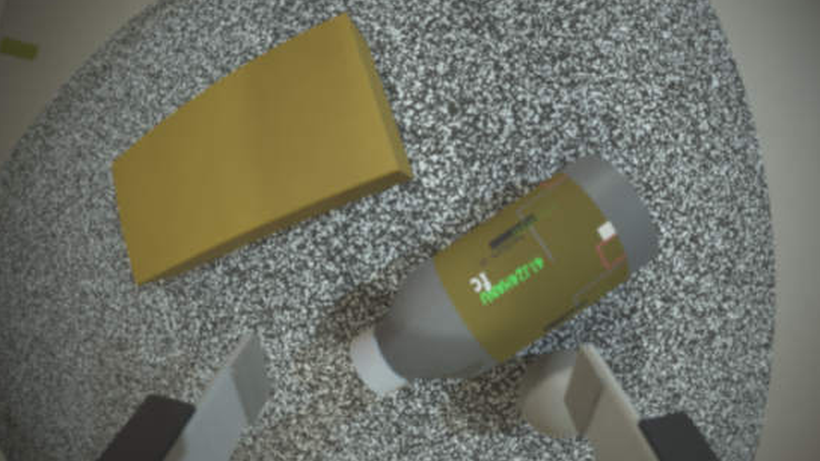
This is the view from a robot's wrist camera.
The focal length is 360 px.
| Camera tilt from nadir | 10 degrees |
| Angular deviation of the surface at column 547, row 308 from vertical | 67 degrees |
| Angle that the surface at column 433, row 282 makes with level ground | 48 degrees |
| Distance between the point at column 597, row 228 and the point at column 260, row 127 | 14.0 centimeters |
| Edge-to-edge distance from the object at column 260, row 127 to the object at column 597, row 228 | 3.4 centimeters |
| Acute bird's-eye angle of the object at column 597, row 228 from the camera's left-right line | 34 degrees |
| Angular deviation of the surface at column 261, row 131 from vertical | 90 degrees |
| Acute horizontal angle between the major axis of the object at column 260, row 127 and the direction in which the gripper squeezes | 21 degrees |
